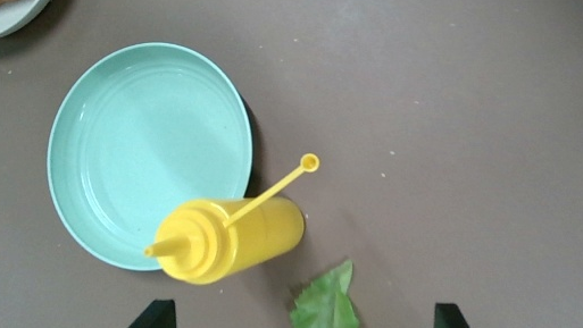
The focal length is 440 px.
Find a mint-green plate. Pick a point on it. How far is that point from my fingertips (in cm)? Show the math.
Where the fingertips would meet: at (309, 312), depth ≈ 16.4 cm
Mint-green plate: at (151, 134), depth ≈ 40.3 cm
Forward = object depth - fingertip depth = 40.3 - 16.4 = 23.9 cm
Right of the fingertips ≈ -16.0 cm
Down from the fingertips ≈ -7.7 cm
Straight-line distance = √(forward² + right² + down²) = √(23.9² + (-16.0)² + (-7.7)²) = 29.8 cm
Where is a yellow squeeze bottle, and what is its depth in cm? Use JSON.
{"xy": [210, 238], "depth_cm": 23.1}
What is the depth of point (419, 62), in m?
0.368
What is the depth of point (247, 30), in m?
0.400
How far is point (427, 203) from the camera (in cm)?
35.6
